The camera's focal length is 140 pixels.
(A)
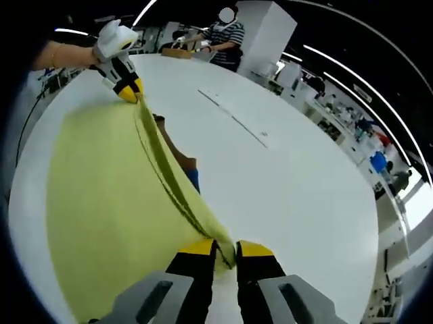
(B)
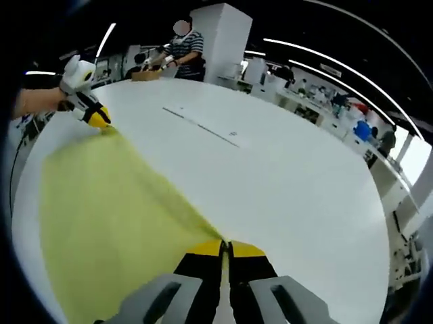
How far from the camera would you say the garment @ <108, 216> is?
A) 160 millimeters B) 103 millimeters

B

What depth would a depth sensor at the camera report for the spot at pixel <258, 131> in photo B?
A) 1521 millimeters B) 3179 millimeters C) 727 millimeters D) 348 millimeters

D

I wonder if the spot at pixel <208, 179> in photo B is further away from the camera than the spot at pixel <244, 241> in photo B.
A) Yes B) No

A

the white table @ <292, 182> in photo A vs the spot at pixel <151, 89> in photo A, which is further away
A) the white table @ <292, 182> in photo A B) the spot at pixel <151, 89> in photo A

B

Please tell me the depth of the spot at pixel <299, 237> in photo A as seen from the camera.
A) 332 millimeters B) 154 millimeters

B

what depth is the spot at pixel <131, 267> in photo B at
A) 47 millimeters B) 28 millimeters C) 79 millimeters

C

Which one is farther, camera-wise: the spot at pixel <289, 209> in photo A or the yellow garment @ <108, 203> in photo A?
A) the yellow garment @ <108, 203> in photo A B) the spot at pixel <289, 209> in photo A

B

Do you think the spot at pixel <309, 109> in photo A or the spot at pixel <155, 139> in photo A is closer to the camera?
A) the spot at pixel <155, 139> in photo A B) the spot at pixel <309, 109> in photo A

A

